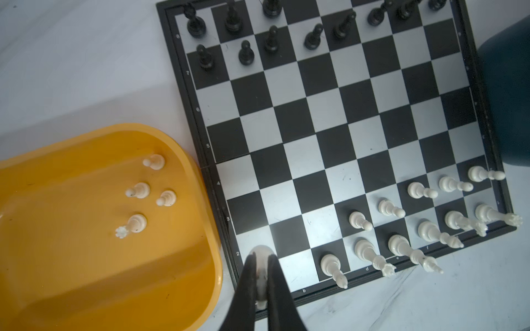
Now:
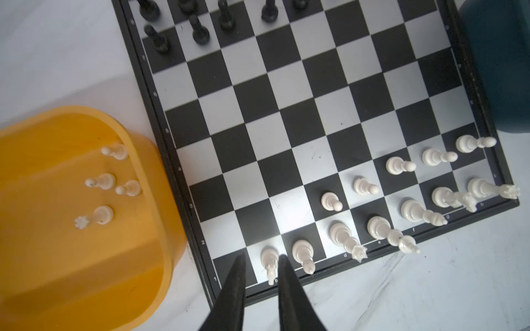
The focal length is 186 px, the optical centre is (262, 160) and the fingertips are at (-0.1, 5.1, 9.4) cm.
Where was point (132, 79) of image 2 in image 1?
[172, 91]
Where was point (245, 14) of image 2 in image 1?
[289, 39]
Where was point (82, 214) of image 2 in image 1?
[119, 224]
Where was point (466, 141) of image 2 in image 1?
[478, 172]
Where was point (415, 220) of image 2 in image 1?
[430, 240]
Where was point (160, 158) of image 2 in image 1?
[200, 172]
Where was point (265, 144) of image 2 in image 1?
[301, 164]
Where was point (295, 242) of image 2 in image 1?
[324, 256]
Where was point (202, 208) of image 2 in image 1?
[238, 222]
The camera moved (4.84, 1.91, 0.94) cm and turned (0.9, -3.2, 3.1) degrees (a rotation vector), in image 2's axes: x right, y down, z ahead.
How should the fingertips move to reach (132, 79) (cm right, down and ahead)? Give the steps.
Match in image 1: (172, 91)
Lens distortion: small
With the camera's turn undone = (172, 91) rotated by (-0.9, 3.2, -3.1) degrees = (182, 101)
Shift in x = 182 - 132 = 50 px
Pixels from centre = 182 - 262 = -80 px
Depth = (focal length * move right - pixels from centre * move ahead) / shift = (186 * 4.84 - (-80) * 0.94) / 50 = (900.24 - (-75.2)) / 50 = 975.44 / 50 = 19.5 cm
Right of the camera: about -13.6 cm
Down from the camera: about -7.9 cm
Offset = (right, down, depth) - fingertips = (-13.6, -7.9, 19.5) - (-0.1, 5.1, 9.4) = (-13.5, -13.0, 10.1) cm
Between the fingers? no
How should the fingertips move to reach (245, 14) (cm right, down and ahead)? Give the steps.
Match in image 1: (289, 39)
Lens distortion: small
With the camera's turn undone = (289, 39) rotated by (-0.9, 3.2, -3.1) degrees = (293, 41)
Shift in x = 293 - 245 = 48 px
Pixels from centre = 293 - 262 = 31 px
Depth = (focal length * move right - pixels from centre * move ahead) / shift = (186 * 4.84 - 31 * 0.94) / 48 = (900.24 - 29.14) / 48 = 871.1 / 48 = 18.1 cm
Right of the camera: about -1.6 cm
Down from the camera: about -13.3 cm
Offset = (right, down, depth) - fingertips = (-1.6, -13.3, 18.1) - (-0.1, 5.1, 9.4) = (-1.5, -18.4, 8.7) cm
Between the fingers? no
